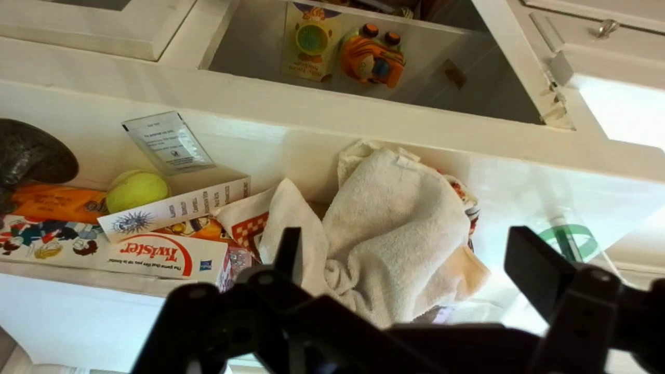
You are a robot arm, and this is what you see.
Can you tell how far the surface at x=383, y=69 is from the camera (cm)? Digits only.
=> 65.7
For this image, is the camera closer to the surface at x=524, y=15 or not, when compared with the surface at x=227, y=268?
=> no
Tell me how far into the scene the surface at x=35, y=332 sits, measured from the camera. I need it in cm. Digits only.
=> 47.8
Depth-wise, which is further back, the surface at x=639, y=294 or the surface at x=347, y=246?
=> surface at x=347, y=246
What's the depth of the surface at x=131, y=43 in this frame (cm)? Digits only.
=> 42.3
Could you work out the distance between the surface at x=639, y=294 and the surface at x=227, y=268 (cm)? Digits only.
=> 39.8
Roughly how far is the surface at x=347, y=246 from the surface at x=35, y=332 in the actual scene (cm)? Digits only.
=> 41.3
